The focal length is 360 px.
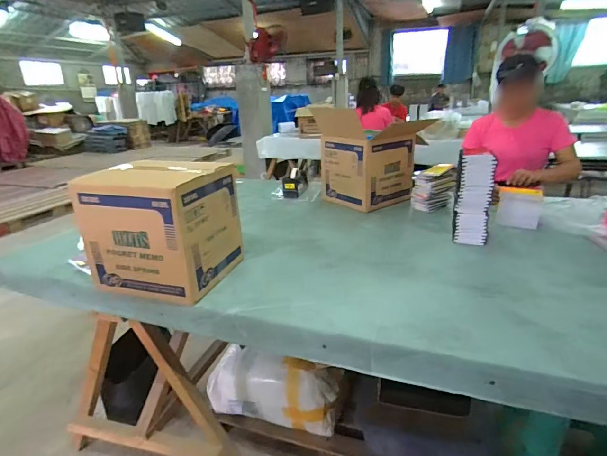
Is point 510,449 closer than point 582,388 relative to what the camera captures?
No

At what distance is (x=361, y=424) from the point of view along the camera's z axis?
1277 mm

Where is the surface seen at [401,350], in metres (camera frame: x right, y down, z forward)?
(0.200, 0.251, 0.745)

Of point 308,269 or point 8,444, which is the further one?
point 8,444

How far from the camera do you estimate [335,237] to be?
53.32 inches

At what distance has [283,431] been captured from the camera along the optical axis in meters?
1.370

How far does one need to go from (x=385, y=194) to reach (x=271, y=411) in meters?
0.962

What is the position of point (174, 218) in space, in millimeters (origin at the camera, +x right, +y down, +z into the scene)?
(-286, -22, 811)

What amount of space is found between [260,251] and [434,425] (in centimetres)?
81.7

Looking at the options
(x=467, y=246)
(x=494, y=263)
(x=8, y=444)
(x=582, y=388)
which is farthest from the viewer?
(x=8, y=444)

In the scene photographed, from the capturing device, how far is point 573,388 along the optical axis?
62.2 cm

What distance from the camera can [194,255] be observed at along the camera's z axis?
88.7 centimetres

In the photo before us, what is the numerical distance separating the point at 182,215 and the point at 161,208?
45mm

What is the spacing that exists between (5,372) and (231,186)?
1718mm

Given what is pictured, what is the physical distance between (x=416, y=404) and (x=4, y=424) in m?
1.681

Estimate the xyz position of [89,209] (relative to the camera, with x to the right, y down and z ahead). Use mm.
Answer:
(-516, -45, 888)

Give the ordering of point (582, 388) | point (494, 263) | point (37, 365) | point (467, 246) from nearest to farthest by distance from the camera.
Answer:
point (582, 388) < point (494, 263) < point (467, 246) < point (37, 365)

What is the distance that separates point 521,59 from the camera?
1.488 meters

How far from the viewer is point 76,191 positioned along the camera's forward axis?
34.87 inches

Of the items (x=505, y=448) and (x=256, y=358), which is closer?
(x=505, y=448)

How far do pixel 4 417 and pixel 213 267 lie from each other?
4.537ft

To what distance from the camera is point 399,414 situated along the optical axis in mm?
1240

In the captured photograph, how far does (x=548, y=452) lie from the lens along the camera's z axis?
41.59 inches
